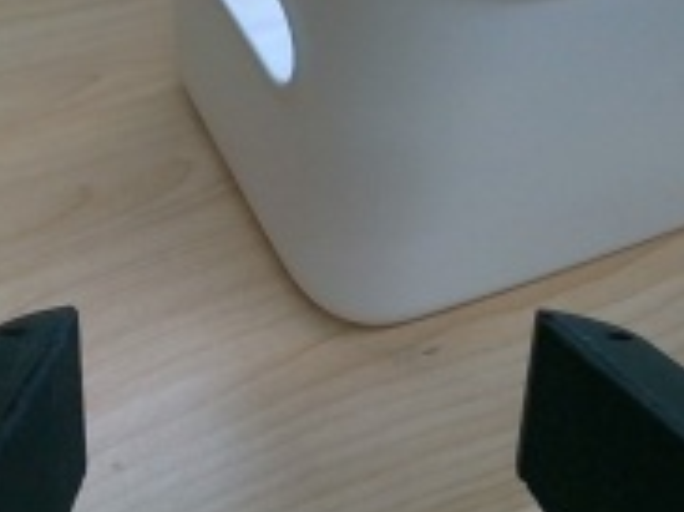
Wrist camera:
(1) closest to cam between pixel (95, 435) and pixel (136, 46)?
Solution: pixel (95, 435)
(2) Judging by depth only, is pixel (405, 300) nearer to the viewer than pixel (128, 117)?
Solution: yes
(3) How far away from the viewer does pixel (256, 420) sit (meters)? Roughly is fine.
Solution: about 0.27 m
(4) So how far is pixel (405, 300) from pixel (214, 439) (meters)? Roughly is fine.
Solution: about 0.08 m
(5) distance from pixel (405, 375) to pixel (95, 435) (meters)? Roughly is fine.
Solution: about 0.11 m
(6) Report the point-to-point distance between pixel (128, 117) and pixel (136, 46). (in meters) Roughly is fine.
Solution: about 0.05 m
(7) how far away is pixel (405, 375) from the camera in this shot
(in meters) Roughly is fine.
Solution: about 0.29 m
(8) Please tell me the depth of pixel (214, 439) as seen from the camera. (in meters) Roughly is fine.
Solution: about 0.26 m
